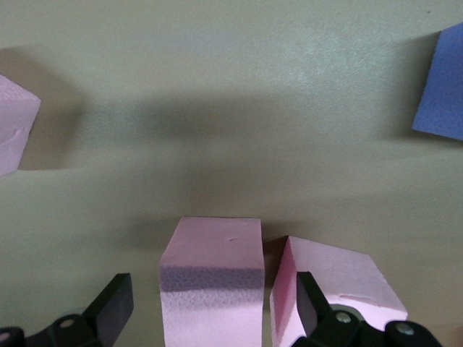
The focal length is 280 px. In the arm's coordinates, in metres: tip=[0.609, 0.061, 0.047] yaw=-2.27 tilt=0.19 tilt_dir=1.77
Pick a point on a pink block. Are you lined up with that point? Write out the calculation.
Pink block: pixel (211, 265)
Going straight down, the gripper lands at: (214, 276)
Gap right in the image ≈ 0.000 m
Gap up in the image ≈ 0.013 m
Image right, in the arm's axes = (cos(yaw), sin(yaw)) = (cos(-2.27), sin(-2.27)) = (-0.644, -0.765)
Image up, in the arm's axes = (-sin(yaw), cos(yaw)) = (0.765, -0.644)
Move = gap right * image right + gap up * image up = 0.000 * (-0.644, -0.765) + 0.013 * (0.765, -0.644) = (0.010, -0.008) m
Target = tip + move = (0.609, 0.061) + (0.010, -0.008) = (0.619, 0.053) m
Distance to move = sqrt(0.010^2 + (-0.008)^2) = 0.013 m
Lined up (within 0.02 m)? 0.013 < 0.02, so yes
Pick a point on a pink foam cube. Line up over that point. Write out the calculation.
Pink foam cube: pixel (19, 105)
Going straight down, the gripper lands at: (214, 276)
Gap right in the image ≈ -0.133 m
Gap up in the image ≈ 0.099 m
Image right, in the arm's axes = (cos(yaw), sin(yaw)) = (cos(-2.27), sin(-2.27)) = (-0.644, -0.765)
Image up, in the arm's axes = (-sin(yaw), cos(yaw)) = (0.765, -0.644)
Move = gap right * image right + gap up * image up = -0.133 * (-0.644, -0.765) + 0.099 * (0.765, -0.644) = (0.161, 0.038) m
Target = tip + move = (0.609, 0.061) + (0.161, 0.038) = (0.770, 0.099) m
Distance to move = sqrt(0.161^2 + 0.038^2) = 0.165 m
Lined up to begin with (within 0.02 m)? 0.165 >= 0.02, so no
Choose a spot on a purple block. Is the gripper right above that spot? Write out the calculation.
Purple block: pixel (439, 116)
Going straight down, the gripper lands at: (214, 276)
Gap right in the image ≈ 0.124 m
Gap up in the image ≈ 0.090 m
Image right, in the arm's axes = (cos(yaw), sin(yaw)) = (cos(-2.27), sin(-2.27)) = (-0.644, -0.765)
Image up, in the arm's axes = (-sin(yaw), cos(yaw)) = (0.765, -0.644)
Move = gap right * image right + gap up * image up = 0.124 * (-0.644, -0.765) + 0.090 * (0.765, -0.644) = (-0.011, -0.153) m
Target = tip + move = (0.609, 0.061) + (-0.011, -0.153) = (0.598, -0.092) m
Distance to move = sqrt((-0.011)^2 + (-0.153)^2) = 0.153 m
Lined up (within 0.02 m)? 0.153 >= 0.02, so no
